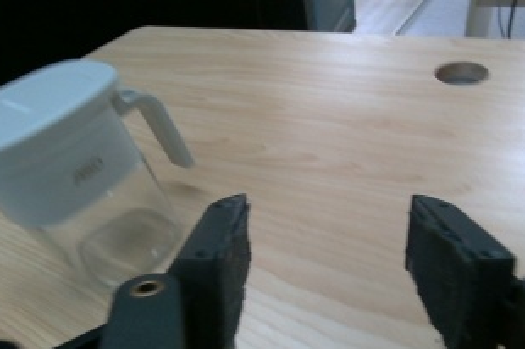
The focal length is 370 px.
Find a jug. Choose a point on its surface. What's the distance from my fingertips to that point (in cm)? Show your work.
Where the fingertips would meet: pixel (328, 224), depth ≈ 11.2 cm
Jug: pixel (36, 139), depth ≈ 16.8 cm
Ahead = object depth - fingertip depth = 16.8 - 11.2 = 5.6 cm
Right of the fingertips ≈ -12.9 cm
Down from the fingertips ≈ -3.6 cm
Distance = √(ahead² + right² + down²) = √(5.6² + (-12.9)² + (-3.6)²) = 14.5 cm
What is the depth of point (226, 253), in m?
0.07
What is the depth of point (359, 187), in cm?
26.7
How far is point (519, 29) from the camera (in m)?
1.68
